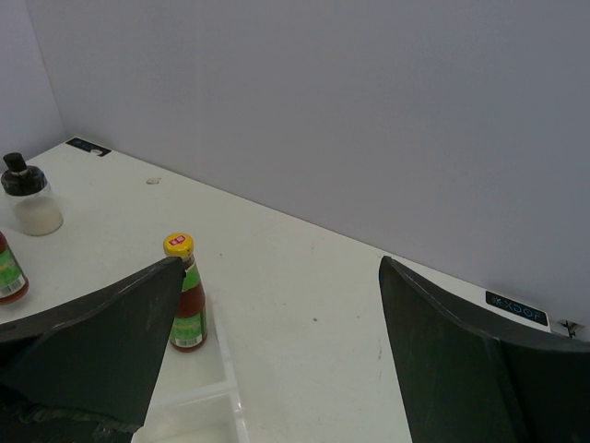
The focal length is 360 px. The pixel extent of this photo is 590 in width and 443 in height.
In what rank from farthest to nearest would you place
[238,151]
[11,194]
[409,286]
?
[238,151] > [11,194] > [409,286]

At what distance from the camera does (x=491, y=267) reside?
26.04 inches

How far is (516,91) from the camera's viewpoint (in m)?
0.49

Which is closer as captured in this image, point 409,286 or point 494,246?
point 409,286

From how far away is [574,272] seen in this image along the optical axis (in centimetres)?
60.9

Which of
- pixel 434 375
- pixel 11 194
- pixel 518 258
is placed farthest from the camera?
pixel 518 258

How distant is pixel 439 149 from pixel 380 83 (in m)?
0.14

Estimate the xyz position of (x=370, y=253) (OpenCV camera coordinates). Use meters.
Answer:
(0.148, 0.052, 0.715)

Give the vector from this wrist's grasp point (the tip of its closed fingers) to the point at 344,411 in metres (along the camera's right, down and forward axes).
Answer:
(0.072, 0.229, 0.331)

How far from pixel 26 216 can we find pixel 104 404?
0.65 metres

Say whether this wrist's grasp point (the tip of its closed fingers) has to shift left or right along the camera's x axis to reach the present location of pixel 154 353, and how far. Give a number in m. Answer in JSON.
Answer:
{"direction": "left", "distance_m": 0.042}

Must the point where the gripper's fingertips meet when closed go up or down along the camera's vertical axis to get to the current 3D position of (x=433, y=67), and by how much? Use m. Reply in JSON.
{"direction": "up", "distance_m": 0.244}

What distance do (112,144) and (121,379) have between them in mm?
874

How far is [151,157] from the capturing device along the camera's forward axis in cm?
82.5

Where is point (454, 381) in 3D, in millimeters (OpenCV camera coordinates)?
(36, 35, 82)

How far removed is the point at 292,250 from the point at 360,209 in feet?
0.50

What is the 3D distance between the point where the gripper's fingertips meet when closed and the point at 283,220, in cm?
60.4

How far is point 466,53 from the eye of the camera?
0.49 metres

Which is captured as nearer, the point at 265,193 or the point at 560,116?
the point at 560,116

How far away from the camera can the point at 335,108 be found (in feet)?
1.97

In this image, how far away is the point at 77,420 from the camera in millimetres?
80

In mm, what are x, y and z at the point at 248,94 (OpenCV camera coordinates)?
(-84, -237, 645)

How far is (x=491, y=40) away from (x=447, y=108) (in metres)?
0.10

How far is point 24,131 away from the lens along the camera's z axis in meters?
0.78

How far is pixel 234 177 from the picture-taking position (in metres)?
0.77

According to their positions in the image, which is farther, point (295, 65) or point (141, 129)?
point (141, 129)

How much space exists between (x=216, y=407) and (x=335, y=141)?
0.45 metres
